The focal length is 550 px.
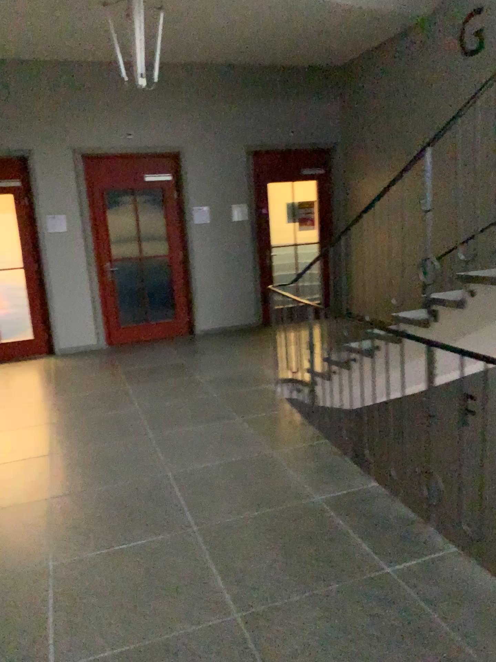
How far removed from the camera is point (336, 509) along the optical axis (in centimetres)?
285

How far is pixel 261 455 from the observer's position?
3.56 meters

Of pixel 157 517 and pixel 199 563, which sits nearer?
pixel 199 563

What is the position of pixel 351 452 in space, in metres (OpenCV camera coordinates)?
(0.66, 0.81, 3.49)

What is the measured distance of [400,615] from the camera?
6.82 feet

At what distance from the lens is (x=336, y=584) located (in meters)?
2.27

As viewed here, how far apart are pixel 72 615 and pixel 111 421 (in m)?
2.22

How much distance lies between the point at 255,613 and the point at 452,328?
2.06 meters

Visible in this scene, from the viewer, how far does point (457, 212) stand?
10.5 feet

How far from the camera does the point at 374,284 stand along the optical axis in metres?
3.96

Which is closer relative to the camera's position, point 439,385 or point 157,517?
point 439,385

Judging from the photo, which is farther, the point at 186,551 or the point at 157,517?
the point at 157,517

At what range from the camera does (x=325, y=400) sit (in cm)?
430

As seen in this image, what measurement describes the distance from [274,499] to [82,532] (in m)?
1.00

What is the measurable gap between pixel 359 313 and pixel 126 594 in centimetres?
266

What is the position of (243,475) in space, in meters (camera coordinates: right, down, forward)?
(-0.02, 0.91, 3.29)

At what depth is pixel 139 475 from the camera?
3363 mm

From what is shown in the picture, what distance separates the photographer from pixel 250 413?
433cm

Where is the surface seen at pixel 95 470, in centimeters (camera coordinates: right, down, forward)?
(-95, 93, 348)

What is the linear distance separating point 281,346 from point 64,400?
2016mm

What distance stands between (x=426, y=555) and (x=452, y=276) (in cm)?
164
